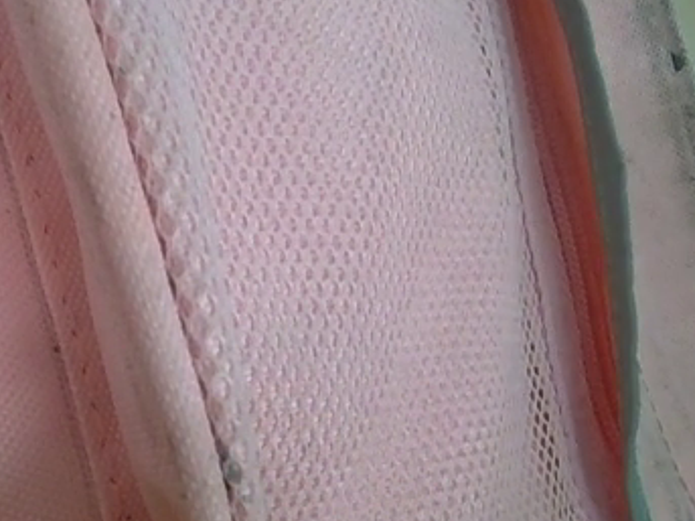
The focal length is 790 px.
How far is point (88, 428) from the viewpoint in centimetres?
8.4

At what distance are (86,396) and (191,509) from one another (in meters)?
0.022

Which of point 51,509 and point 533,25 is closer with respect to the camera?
point 51,509

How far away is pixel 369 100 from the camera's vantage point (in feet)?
0.363

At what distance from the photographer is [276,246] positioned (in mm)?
91

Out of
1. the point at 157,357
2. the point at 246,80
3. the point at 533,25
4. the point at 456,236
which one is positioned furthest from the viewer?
the point at 533,25

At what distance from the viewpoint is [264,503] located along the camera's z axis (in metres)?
0.075

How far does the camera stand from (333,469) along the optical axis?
0.091 m

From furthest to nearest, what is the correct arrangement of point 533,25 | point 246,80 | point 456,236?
point 533,25 → point 456,236 → point 246,80

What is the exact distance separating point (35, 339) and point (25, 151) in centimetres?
2.1

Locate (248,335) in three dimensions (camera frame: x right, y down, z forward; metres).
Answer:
(-0.011, 0.008, 0.085)

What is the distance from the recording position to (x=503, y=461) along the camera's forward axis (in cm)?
11.6

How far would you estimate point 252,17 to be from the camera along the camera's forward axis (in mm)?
95

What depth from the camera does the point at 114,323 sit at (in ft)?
0.236

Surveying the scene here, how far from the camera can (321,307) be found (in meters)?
0.095

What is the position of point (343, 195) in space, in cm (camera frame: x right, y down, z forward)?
(-0.1, -0.8, 10.2)

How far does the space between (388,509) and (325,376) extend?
0.020 metres

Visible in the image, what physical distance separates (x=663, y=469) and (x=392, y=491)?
64 millimetres

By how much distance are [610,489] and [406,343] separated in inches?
2.02

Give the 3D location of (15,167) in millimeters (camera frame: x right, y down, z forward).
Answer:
(-37, -11, 86)

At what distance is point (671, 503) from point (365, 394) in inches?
2.80

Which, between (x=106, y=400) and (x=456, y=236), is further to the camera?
(x=456, y=236)
